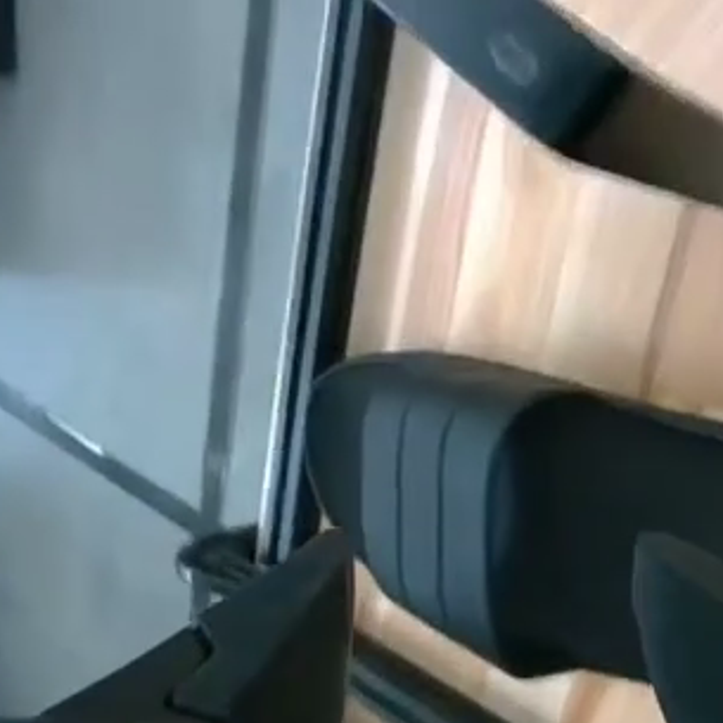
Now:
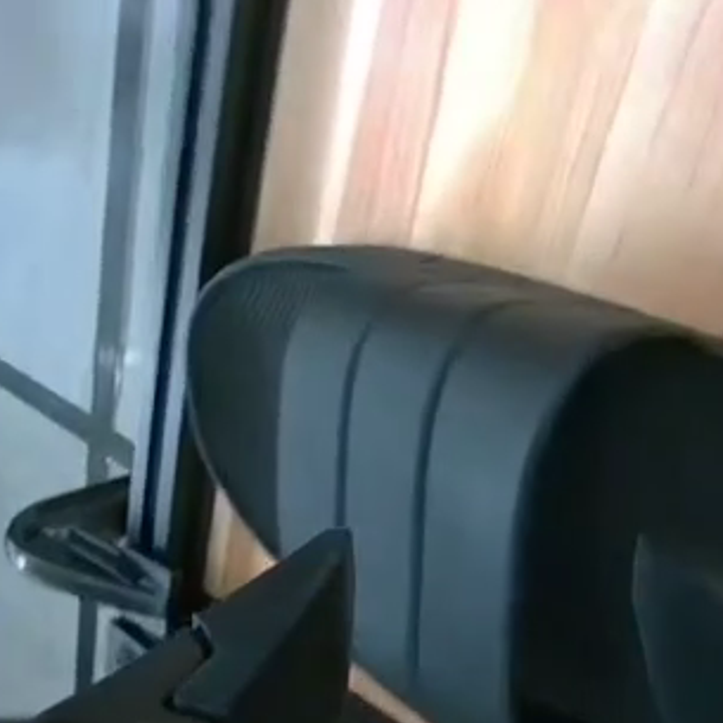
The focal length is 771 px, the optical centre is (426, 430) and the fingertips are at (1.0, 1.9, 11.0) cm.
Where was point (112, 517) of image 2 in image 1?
[251, 548]
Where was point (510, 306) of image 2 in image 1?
[491, 383]
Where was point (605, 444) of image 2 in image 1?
[553, 463]
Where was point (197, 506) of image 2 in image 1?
[308, 531]
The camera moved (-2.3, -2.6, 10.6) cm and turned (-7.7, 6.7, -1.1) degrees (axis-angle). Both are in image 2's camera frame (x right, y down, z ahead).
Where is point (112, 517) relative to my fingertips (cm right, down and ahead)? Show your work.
Same point in image 1: (251, 548)
Lens distortion: small
With the camera's turn undone = (251, 548) rotated by (7.7, -6.7, 1.1) degrees = (154, 441)
Shift in y = 441 - 517 = -76 px
Pixels from centre = 441 - 430 = 11 px
Depth = (focal length · move down - pixels from centre · move ahead) / shift = (771 · (-2.6) - 11 · 10.6) / (-76) = (-2004.6 - 116.6) / (-76) = -2121.2 / (-76) = 27.9 cm
Right of the camera = (x - centre x) · depth / focal length = (112 - 426) · 27.9 / 771 = -11.4 cm
Down from the camera = (y - centre y) · depth / focal length = (517 - 430) · 27.9 / 771 = 3.1 cm
Offset = (right, down, depth) - fingertips = (-11.4, 3.1, 27.9) - (1.0, 1.9, 11.0) = (-12.4, 1.2, 16.9) cm
Between the fingers? no
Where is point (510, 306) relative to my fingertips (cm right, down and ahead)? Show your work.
Same point in image 1: (491, 383)
Lens distortion: small
With the camera's turn undone = (491, 383) rotated by (7.7, -6.7, 1.1) degrees = (403, 278)
Shift in x = 403 - 510 = -107 px
Pixels from centre = 403 - 426 = -23 px
Depth = (focal length · move right - pixels from centre · move ahead) / shift = (771 · (-2.3) - (-23) · 10.6) / (-107) = (-1773.3 - (-243.8)) / (-107) = -1529.5 / (-107) = 14.3 cm
Right of the camera = (x - centre x) · depth / focal length = (510 - 426) · 14.3 / 771 = 1.6 cm
Down from the camera = (y - centre y) · depth / focal length = (306 - 430) · 14.3 / 771 = -2.3 cm
Offset = (right, down, depth) - fingertips = (1.6, -2.3, 14.3) - (1.0, 1.9, 11.0) = (0.6, -4.2, 3.3) cm
Between the fingers? no
